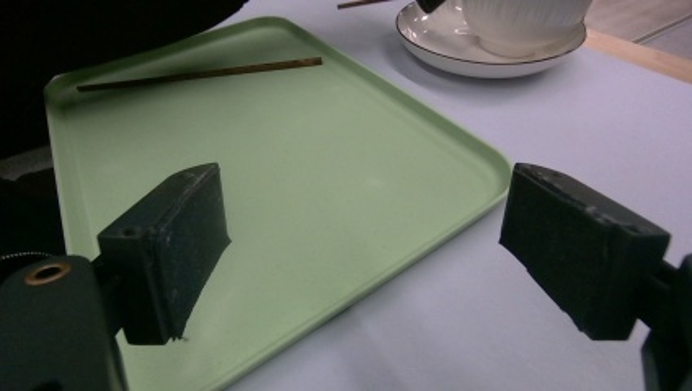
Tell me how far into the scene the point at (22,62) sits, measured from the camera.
30.4cm.
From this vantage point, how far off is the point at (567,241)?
7.8cm.
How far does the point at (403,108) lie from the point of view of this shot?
30.2cm.
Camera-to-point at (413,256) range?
19.6cm.
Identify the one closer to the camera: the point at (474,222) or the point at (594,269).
The point at (594,269).
